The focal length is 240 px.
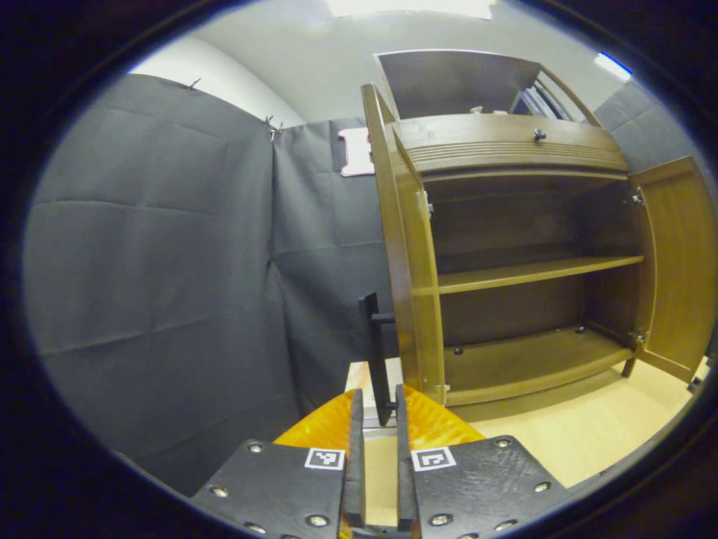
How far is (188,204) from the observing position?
46.6cm

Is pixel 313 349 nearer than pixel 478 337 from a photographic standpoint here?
No

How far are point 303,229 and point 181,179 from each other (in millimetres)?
404

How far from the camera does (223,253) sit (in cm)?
56.4

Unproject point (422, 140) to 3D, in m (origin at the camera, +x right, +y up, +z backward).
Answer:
(0.081, 0.193, -0.264)

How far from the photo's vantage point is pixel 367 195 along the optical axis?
669 millimetres

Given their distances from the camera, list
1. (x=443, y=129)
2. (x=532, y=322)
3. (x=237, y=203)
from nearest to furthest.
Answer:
1. (x=443, y=129)
2. (x=532, y=322)
3. (x=237, y=203)

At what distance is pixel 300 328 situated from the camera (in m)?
0.73

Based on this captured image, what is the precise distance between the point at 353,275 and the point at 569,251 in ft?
1.99

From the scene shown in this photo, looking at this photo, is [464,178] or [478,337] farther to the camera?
[478,337]

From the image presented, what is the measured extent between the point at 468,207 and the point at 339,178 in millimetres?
396

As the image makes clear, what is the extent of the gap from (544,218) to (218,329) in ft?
2.82

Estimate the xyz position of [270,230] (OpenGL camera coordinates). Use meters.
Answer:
(-0.293, 0.146, -0.741)

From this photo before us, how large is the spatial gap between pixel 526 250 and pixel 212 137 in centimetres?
91.7

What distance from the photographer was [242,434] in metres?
0.45

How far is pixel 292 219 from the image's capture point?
705mm

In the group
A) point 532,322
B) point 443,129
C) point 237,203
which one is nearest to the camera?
point 443,129

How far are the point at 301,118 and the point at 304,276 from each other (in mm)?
1477

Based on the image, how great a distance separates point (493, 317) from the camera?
1.527 ft

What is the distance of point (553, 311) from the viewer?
0.43 m

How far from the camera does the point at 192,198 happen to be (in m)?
0.47

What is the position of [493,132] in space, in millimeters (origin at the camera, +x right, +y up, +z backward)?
(183, 219, -241)
